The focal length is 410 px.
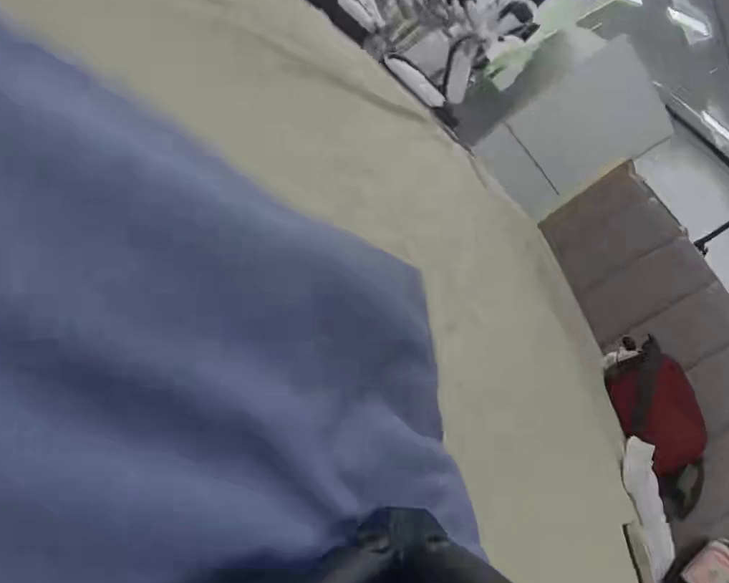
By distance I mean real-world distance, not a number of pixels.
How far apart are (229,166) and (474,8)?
9.059 ft

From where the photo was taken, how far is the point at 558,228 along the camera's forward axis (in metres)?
1.121

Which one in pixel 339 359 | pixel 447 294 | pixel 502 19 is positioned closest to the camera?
pixel 339 359

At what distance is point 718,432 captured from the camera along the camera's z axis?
568 millimetres

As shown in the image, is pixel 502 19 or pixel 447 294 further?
pixel 502 19

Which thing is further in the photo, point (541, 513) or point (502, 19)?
point (502, 19)

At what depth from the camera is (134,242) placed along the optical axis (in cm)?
13.3

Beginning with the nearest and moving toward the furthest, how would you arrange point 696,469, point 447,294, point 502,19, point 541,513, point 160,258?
point 160,258
point 541,513
point 447,294
point 696,469
point 502,19

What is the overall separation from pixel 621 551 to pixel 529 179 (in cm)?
322.1

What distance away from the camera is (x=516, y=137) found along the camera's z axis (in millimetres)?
2902

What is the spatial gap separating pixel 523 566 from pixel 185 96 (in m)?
0.374

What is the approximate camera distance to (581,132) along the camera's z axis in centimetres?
278.9

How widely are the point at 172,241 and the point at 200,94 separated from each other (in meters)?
0.160

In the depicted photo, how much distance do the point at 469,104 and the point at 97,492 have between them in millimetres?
3852

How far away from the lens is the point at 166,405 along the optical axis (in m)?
0.115

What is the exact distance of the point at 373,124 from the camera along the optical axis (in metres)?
0.491

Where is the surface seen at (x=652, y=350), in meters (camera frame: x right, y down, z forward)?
(0.563, 0.103, 0.663)

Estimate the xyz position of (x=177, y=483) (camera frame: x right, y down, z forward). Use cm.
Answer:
(-5.7, 5.5, 10.5)

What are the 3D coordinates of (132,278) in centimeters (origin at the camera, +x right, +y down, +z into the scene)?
(-8.0, -0.6, 12.7)

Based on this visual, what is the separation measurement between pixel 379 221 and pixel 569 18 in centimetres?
372.8

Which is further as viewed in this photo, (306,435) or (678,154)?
(678,154)

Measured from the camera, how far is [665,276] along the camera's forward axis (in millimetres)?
802

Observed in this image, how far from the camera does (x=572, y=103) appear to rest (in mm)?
2649
